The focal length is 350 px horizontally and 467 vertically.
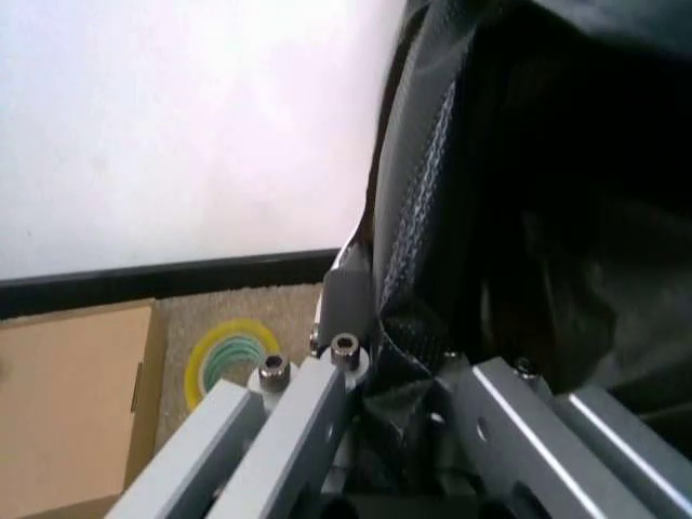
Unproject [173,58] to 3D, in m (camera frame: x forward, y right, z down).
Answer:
(0.364, -0.179, -0.160)

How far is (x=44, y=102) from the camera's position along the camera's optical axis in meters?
0.366

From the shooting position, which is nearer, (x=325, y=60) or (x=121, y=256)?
(x=325, y=60)

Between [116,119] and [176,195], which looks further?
[176,195]

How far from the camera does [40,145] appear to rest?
389 millimetres

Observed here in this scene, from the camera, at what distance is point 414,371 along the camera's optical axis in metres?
0.089

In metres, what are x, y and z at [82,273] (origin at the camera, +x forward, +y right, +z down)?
(0.501, -0.377, 0.012)

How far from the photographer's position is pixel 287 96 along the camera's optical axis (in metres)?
0.407

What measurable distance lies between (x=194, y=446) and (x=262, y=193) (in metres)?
0.426

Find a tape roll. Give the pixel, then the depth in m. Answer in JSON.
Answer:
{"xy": [233, 357], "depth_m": 0.485}

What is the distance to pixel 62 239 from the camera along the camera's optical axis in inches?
18.17

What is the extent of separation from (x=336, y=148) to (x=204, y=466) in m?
0.415

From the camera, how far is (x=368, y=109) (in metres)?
0.432

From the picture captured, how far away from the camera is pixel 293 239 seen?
0.532 metres

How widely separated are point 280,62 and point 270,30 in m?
0.027

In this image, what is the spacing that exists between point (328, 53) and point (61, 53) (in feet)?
0.879

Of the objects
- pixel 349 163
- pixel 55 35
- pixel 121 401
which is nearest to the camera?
pixel 55 35

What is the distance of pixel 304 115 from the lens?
424 millimetres
